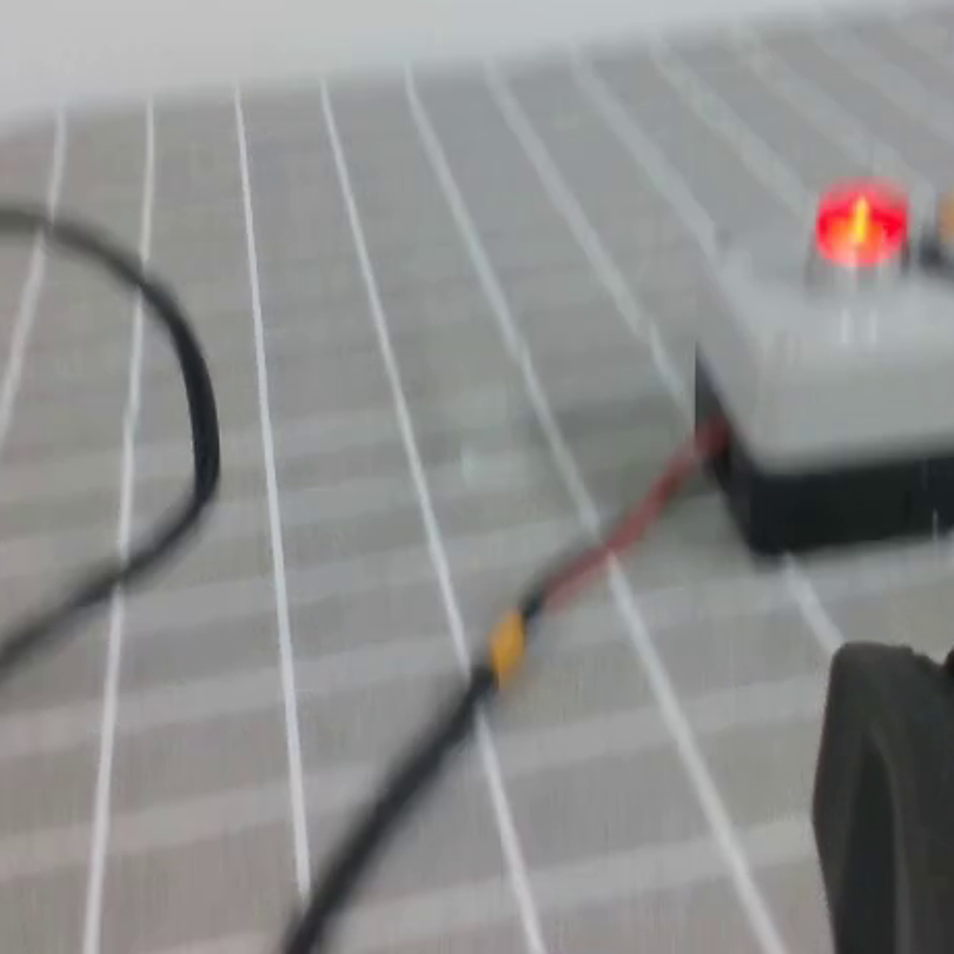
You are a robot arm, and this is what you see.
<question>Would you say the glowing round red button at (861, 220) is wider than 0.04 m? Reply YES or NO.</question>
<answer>NO</answer>
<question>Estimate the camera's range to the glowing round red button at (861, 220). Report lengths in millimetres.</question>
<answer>337 mm</answer>
